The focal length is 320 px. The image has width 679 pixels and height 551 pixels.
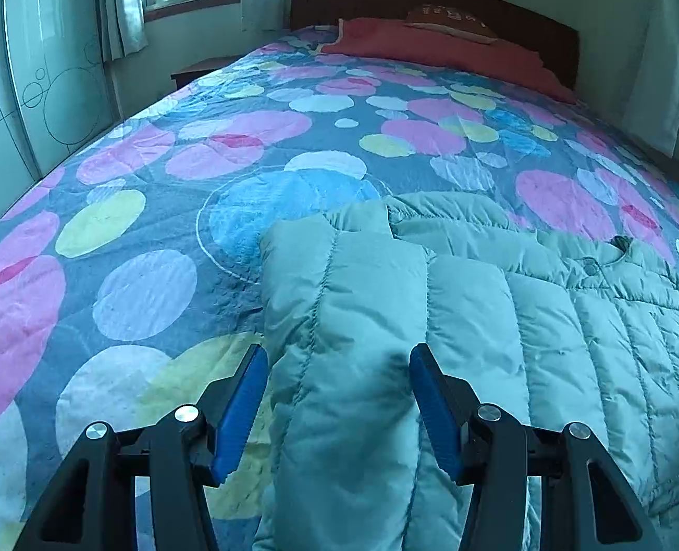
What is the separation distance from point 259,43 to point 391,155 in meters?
1.563

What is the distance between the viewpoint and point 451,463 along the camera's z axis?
2.70 inches

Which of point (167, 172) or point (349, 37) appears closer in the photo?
point (167, 172)

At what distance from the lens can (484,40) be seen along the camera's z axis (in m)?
0.867

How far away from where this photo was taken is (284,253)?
16.6 cm

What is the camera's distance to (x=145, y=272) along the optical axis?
0.649ft

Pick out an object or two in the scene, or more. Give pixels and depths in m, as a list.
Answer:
- coloured-circle bedspread (131, 207): 0.254 m

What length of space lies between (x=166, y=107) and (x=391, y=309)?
0.588m

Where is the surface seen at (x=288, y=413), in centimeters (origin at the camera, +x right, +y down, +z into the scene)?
(-2.0, 5.4, 11.7)

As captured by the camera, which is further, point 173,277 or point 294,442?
point 173,277

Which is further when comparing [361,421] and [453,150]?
[453,150]

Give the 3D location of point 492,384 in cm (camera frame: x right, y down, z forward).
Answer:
(6.9, 5.0, 12.8)

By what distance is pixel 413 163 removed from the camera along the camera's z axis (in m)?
0.336

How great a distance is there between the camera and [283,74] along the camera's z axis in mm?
643

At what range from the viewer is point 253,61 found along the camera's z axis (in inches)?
30.34

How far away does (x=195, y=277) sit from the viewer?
0.655 ft

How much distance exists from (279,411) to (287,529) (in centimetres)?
4.9

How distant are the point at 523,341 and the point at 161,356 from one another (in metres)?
0.196
